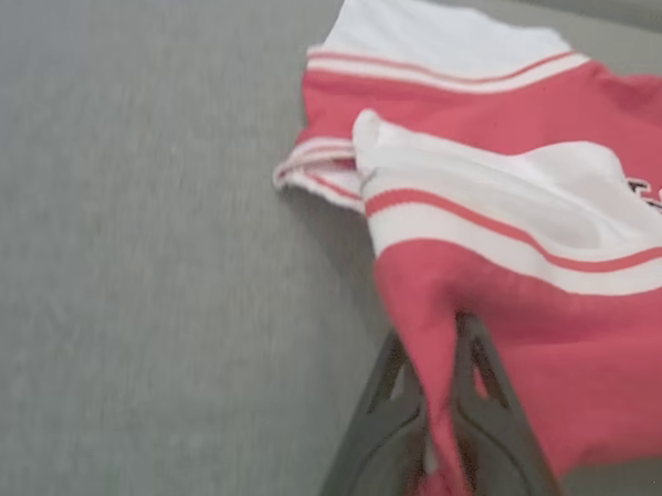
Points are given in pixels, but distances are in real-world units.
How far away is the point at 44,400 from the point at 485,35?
281mm

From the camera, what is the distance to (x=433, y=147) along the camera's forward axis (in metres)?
0.214

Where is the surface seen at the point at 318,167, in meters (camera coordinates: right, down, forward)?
(-0.004, -0.031, 0.213)

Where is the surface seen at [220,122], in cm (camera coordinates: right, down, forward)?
(-4.4, -5.1, 23.6)

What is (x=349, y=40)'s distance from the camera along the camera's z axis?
28.7cm

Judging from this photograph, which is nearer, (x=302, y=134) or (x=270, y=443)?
(x=270, y=443)

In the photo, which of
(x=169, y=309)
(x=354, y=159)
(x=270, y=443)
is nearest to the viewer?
(x=270, y=443)

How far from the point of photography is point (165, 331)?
0.176 metres

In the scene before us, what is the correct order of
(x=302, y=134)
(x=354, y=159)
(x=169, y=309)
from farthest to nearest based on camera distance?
1. (x=302, y=134)
2. (x=354, y=159)
3. (x=169, y=309)

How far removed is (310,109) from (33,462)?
0.164 metres

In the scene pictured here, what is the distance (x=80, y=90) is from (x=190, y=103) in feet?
0.137

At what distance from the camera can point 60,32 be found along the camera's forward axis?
10.38 inches

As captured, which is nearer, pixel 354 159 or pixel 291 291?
pixel 291 291

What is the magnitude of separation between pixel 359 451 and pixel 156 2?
0.914ft

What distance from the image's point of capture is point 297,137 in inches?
9.14

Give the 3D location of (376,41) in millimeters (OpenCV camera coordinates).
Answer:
(25, -109, 291)

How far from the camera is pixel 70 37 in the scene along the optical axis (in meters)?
0.263

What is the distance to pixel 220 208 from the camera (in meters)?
0.208

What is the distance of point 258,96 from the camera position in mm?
251

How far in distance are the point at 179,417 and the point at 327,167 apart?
0.103 metres

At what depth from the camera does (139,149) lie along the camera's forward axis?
8.73 inches

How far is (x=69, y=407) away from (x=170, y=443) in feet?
0.097

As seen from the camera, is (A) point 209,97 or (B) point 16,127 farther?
(A) point 209,97
